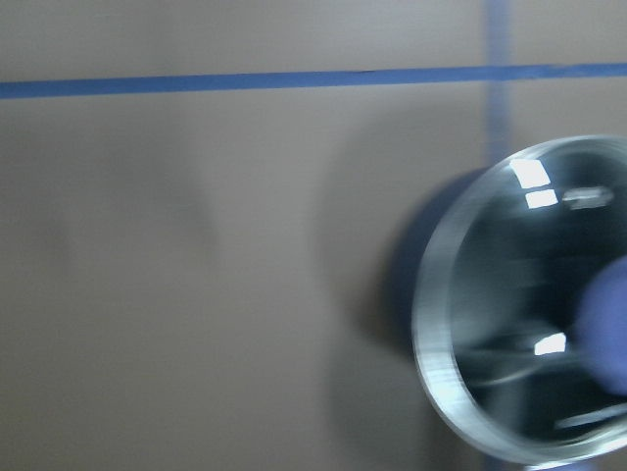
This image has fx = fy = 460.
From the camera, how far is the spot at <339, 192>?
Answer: 12.4 in
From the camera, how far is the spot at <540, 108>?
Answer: 13.2 in
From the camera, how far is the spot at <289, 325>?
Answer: 12.4 in
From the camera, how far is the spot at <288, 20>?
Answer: 12.0 in
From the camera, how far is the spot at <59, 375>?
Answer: 11.6 in
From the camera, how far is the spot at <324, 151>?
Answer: 12.3 in
